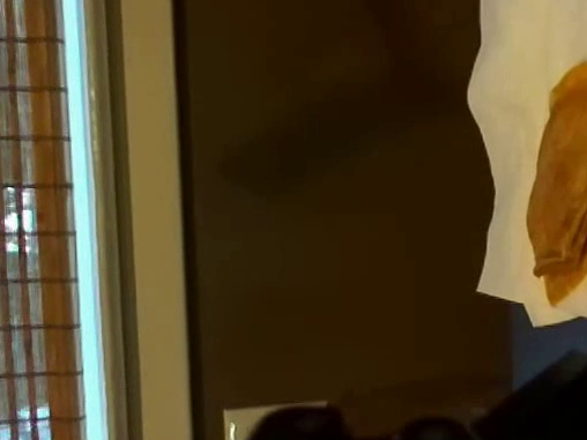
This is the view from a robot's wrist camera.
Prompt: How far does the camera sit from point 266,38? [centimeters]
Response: 98.1

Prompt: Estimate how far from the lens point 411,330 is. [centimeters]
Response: 100.4

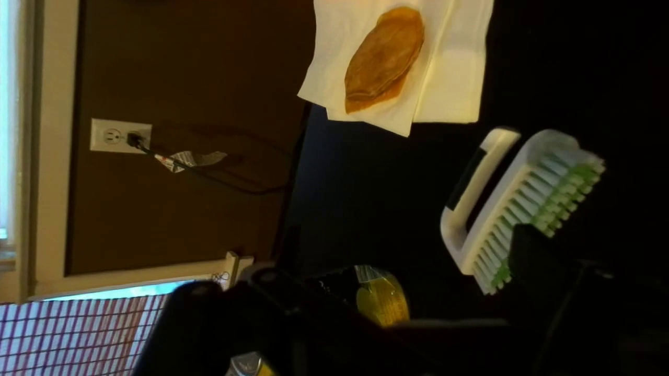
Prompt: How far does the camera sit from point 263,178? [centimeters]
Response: 110.4

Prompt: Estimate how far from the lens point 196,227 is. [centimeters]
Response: 104.7

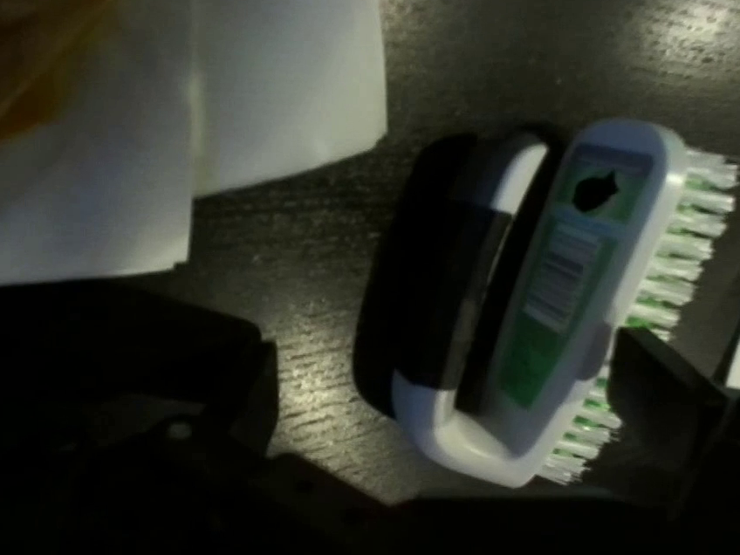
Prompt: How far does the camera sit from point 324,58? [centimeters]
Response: 13.7

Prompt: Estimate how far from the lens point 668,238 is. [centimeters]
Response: 16.4

